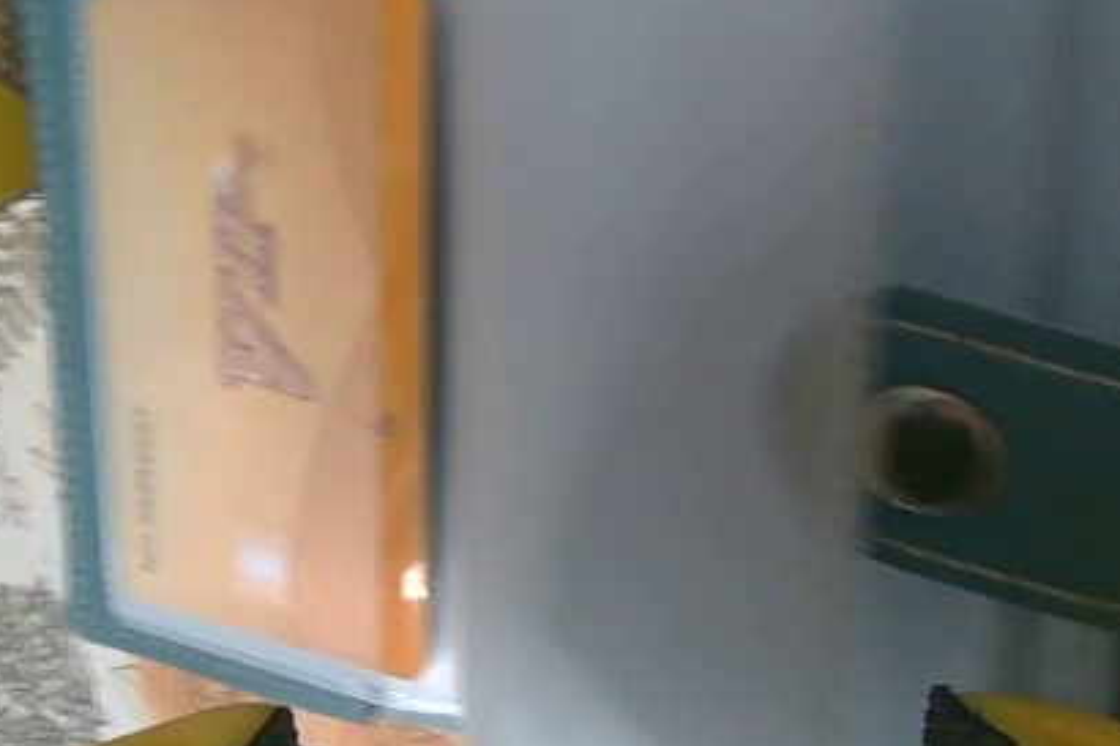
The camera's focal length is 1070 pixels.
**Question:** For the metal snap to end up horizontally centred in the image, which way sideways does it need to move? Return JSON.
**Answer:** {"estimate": "left"}

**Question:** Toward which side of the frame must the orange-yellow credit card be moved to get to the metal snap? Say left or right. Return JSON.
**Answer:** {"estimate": "right"}

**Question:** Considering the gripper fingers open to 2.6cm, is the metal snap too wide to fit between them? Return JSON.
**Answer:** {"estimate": false}

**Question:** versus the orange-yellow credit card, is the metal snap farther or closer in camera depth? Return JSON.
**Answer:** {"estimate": "closer"}

